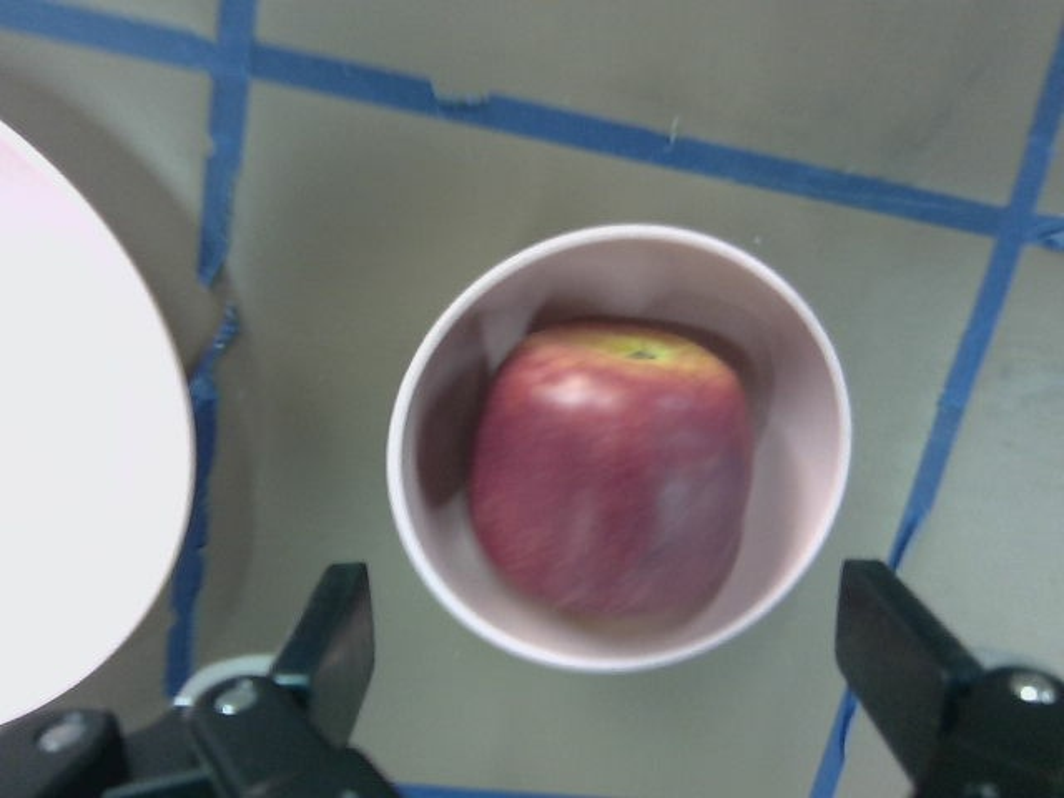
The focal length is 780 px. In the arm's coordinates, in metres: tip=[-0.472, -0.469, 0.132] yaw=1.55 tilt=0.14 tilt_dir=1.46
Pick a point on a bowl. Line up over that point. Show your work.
Bowl: pixel (652, 273)
Spot straight below the gripper: (579, 530)
Gap right in the picture ≈ 0.029 m
Gap up in the picture ≈ 0.059 m
Picture right, in the arm's axes = (cos(yaw), sin(yaw)) = (cos(1.55), sin(1.55)) = (0.021, 1.000)
Picture up, in the arm's axes = (-sin(yaw), cos(yaw)) = (-1.000, 0.021)
Move = gap right × picture right + gap up × picture up = 0.029 × (0.021, 1.000) + 0.059 × (-1.000, 0.021) = (-0.058, 0.030) m
Target = tip + move = (-0.472, -0.469) + (-0.058, 0.030) = (-0.530, -0.439) m
Distance to move = √((-0.058)² + 0.030²) = 0.065 m
Lined up before moving (within 0.02 m)? 0.065 ≥ 0.02, so no
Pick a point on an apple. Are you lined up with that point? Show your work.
Apple: pixel (610, 464)
Spot straight below the gripper: (579, 530)
Gap right in the picture ≈ 0.007 m
Gap up in the picture ≈ 0.017 m
Picture right, in the arm's axes = (cos(yaw), sin(yaw)) = (cos(1.55), sin(1.55)) = (0.021, 1.000)
Picture up, in the arm's axes = (-sin(yaw), cos(yaw)) = (-1.000, 0.021)
Move = gap right × picture right + gap up × picture up = 0.007 × (0.021, 1.000) + 0.017 × (-1.000, 0.021) = (-0.017, 0.007) m
Target = tip + move = (-0.472, -0.469) + (-0.017, 0.007) = (-0.489, -0.462) m
Distance to move = √((-0.017)² + 0.007²) = 0.018 m
Lined up (within 0.02 m)? 0.018 < 0.02, so yes
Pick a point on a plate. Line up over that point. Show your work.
Plate: pixel (93, 398)
Spot straight below the gripper: (579, 530)
Gap right in the picture ≈ -0.133 m
Gap up in the picture ≈ 0.026 m
Picture right, in the arm's axes = (cos(yaw), sin(yaw)) = (cos(1.55), sin(1.55)) = (0.021, 1.000)
Picture up, in the arm's axes = (-sin(yaw), cos(yaw)) = (-1.000, 0.021)
Move = gap right × picture right + gap up × picture up = -0.133 × (0.021, 1.000) + 0.026 × (-1.000, 0.021) = (-0.029, -0.132) m
Target = tip + move = (-0.472, -0.469) + (-0.029, -0.132) = (-0.501, -0.601) m
Distance to move = √((-0.029)² + (-0.132)²) = 0.135 m
Lined up before moving (within 0.02 m)? 0.135 ≥ 0.02, so no
